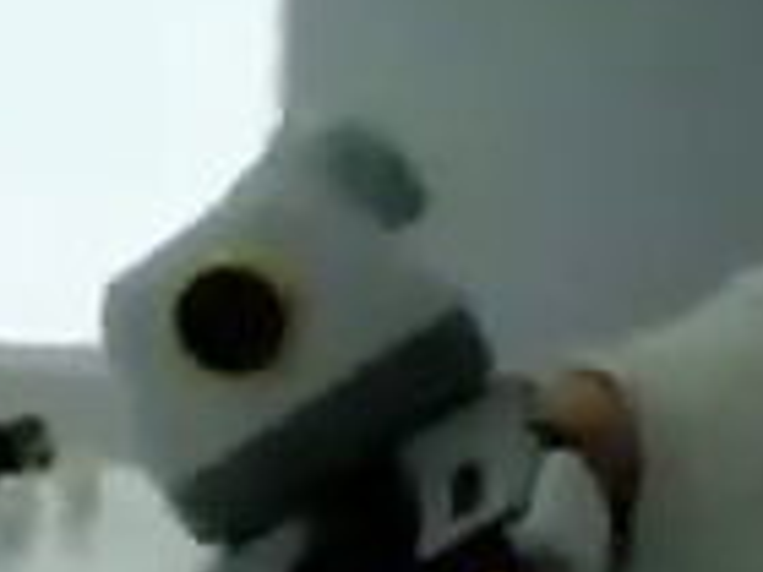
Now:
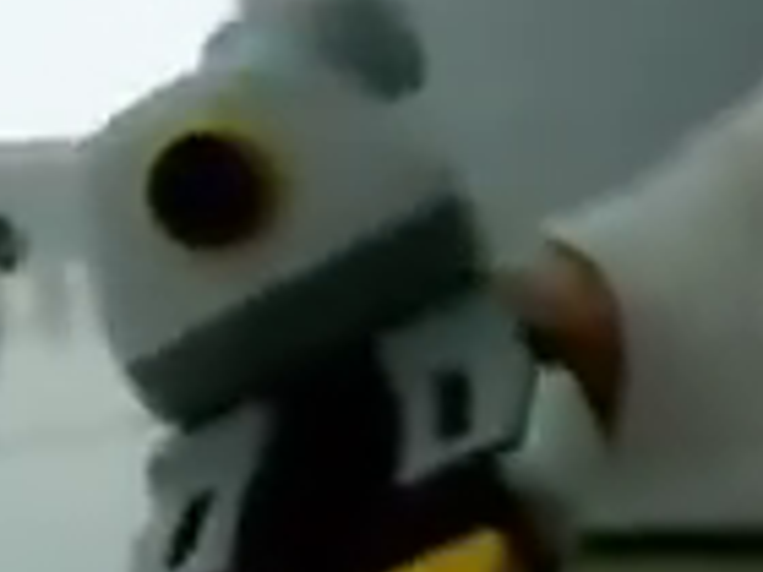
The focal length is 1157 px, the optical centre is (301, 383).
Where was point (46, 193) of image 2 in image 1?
[83, 397]
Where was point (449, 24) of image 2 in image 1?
[482, 244]
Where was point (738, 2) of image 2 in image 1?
out of view
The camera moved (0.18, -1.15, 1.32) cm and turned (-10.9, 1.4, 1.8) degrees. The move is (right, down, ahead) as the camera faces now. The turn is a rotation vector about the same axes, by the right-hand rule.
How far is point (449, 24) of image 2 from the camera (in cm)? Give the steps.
In image 1: (482, 244)
Lens distortion: too large to triangulate
Estimated depth ≈ 225.2 cm
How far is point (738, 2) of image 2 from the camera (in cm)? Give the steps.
In image 1: out of view, so can't triangulate
Estimated depth ≈ 217.3 cm
